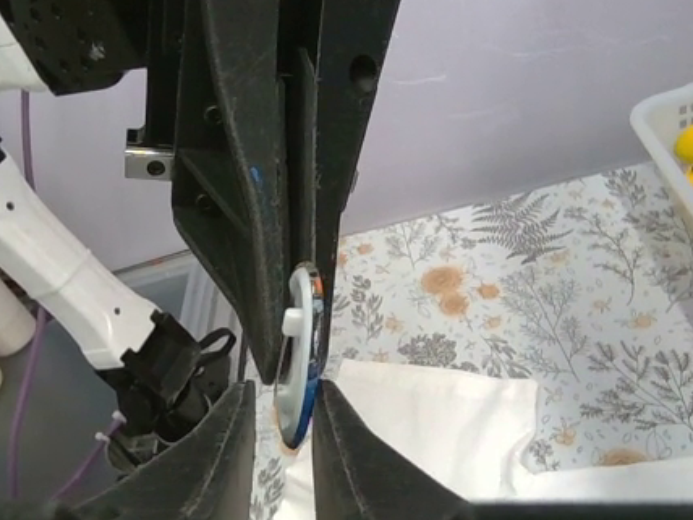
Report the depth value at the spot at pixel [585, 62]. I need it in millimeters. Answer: Approximately 750 millimeters
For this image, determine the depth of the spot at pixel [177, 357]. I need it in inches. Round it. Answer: Approximately 22 inches
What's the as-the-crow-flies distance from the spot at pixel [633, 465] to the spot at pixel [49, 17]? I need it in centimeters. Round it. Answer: Approximately 49 centimeters
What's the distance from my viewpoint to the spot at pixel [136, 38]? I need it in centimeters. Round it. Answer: Approximately 27 centimeters
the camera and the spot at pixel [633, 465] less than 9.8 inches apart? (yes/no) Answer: No
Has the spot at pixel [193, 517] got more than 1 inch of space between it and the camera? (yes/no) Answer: Yes
